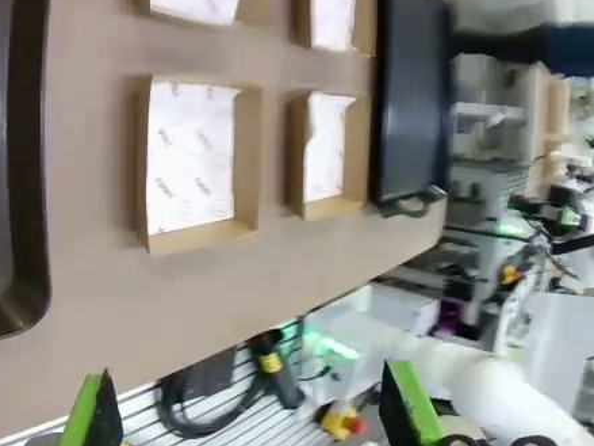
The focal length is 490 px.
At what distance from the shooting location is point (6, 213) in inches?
11.82

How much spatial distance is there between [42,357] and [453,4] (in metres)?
0.883

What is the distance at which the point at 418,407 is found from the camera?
114 mm

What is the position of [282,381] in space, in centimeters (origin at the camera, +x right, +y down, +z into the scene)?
(-2.3, 27.2, 81.6)

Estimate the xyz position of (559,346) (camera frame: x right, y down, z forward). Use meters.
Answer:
(1.444, 0.667, 2.375)

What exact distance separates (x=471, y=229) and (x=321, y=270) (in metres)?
1.937

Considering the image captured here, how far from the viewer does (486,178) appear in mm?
2389

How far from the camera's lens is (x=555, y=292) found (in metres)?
2.430

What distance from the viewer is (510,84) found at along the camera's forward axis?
3712 millimetres

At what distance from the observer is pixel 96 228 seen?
36.7cm

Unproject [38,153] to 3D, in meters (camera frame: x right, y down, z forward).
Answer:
(-0.169, -0.045, 0.289)

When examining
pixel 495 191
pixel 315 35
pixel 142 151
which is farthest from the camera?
pixel 495 191

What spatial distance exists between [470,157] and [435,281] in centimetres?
72.2

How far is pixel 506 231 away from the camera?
2.357 m

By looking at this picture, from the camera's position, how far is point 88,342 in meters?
0.374

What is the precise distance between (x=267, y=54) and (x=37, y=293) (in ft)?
1.103

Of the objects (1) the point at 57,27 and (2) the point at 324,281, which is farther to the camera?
(2) the point at 324,281

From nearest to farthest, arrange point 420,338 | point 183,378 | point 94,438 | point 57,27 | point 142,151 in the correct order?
point 94,438, point 57,27, point 142,151, point 183,378, point 420,338

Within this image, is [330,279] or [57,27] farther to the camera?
[330,279]

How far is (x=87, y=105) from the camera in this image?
34.3cm

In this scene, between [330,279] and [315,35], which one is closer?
[315,35]

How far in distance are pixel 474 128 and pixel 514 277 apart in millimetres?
880

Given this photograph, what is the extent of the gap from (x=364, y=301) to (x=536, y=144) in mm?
1589
